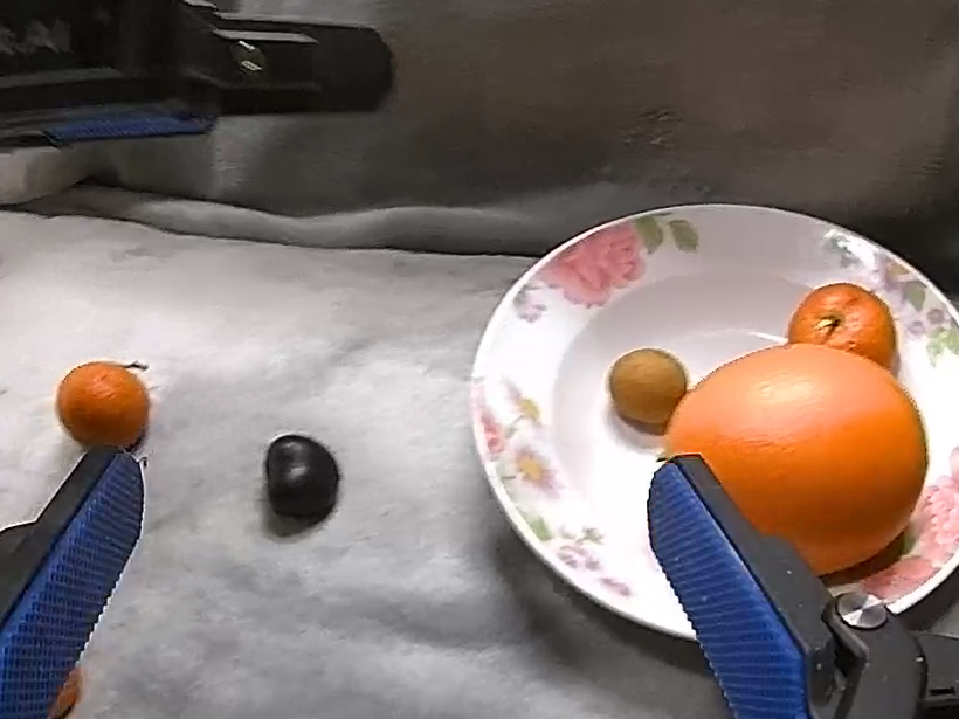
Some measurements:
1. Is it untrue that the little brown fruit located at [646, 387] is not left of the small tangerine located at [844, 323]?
Yes.
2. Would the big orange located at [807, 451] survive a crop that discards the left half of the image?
Yes.
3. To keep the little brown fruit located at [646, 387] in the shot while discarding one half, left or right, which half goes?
Left.
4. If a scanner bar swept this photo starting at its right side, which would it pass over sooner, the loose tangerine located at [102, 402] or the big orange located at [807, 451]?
The big orange.
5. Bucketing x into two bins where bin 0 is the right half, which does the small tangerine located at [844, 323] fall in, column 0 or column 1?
Column 0.
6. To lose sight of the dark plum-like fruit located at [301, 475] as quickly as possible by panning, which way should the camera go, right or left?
Right.
